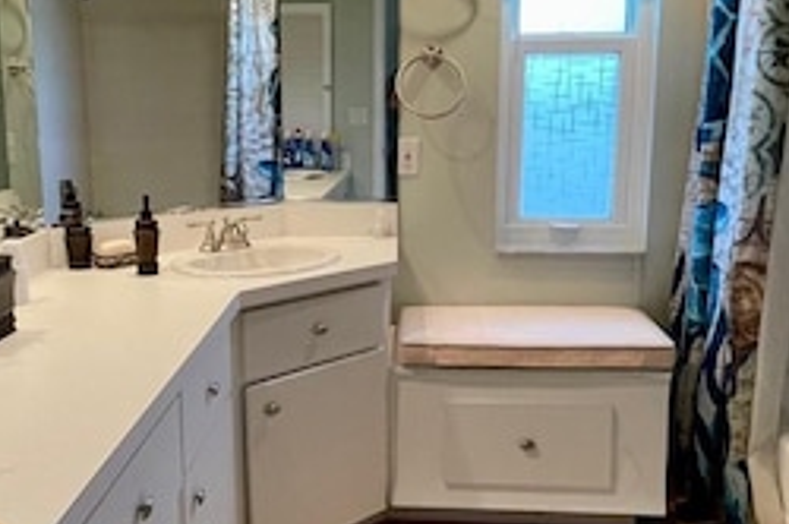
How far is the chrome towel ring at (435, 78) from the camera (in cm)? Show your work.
Endpoints: (429, 44), (429, 122)
Physical span ≈ 23.5 cm
Span in the image = 122 - 44 = 78 px
Focal length ≈ 810 px
Depth = focal length · physical span / span in the image = 810 · 23.5 / 78 = 244.0 cm
